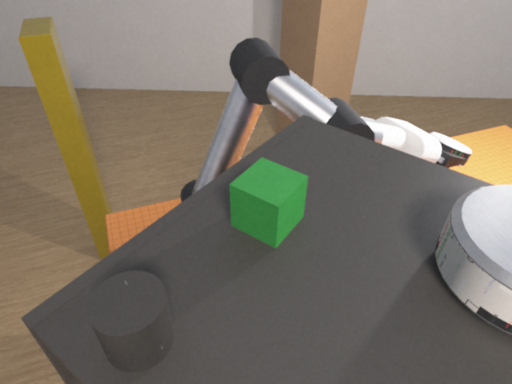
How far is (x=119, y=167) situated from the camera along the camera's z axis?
7.839 feet

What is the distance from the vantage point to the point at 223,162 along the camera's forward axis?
597mm

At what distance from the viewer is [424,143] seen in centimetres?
59.8

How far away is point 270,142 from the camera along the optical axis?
315mm

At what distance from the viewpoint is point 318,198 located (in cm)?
26.4

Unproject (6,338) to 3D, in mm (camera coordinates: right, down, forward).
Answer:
(-979, 574, 1526)

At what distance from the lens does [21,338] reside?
60.09 inches

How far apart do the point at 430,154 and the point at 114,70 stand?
3017 millimetres

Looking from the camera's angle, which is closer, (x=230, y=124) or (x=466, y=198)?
(x=466, y=198)

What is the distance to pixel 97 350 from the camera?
0.589 feet

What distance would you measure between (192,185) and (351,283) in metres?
0.493

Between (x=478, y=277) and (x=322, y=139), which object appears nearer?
(x=478, y=277)

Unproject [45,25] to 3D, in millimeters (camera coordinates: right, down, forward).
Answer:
(-681, -539, 1255)

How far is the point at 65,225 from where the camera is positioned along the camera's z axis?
2.004 m

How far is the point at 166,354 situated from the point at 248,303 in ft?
0.151

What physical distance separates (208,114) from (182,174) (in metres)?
0.756

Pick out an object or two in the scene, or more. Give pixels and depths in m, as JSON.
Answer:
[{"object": "cube", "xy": [268, 201], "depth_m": 0.211}]

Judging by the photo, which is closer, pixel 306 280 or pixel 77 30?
pixel 306 280
